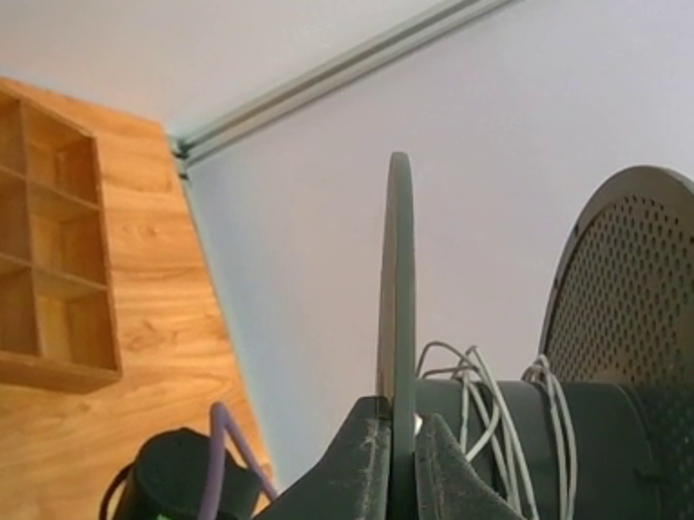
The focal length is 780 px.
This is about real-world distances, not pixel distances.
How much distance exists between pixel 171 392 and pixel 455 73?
0.49 m

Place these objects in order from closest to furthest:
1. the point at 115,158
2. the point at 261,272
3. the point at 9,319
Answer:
1. the point at 9,319
2. the point at 115,158
3. the point at 261,272

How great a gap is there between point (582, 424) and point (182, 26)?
733 millimetres

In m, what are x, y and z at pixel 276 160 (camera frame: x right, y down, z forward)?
(-0.090, -0.129, 1.048)

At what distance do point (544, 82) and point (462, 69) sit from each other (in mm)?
101

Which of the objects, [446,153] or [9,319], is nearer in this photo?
[9,319]

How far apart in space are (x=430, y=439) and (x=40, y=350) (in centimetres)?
59.1

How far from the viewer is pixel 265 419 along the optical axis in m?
1.04

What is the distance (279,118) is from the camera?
1.05 m

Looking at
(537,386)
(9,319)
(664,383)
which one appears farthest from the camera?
(9,319)

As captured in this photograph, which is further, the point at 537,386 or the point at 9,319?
the point at 9,319

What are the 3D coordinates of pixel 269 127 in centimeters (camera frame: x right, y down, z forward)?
(-10.0, -17.2, 105.5)

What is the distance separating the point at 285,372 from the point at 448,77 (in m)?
0.43

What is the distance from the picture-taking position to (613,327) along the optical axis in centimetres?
19.6

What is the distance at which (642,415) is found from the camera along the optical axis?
0.17m

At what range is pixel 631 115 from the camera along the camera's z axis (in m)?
0.85

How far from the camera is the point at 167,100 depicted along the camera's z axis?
3.179ft

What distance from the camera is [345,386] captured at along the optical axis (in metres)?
0.98

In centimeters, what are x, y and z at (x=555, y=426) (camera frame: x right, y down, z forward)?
(4.9, 3.9, 17.8)

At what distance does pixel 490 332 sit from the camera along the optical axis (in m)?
0.91

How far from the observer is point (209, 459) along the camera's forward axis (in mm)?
429

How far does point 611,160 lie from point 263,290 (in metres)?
0.47
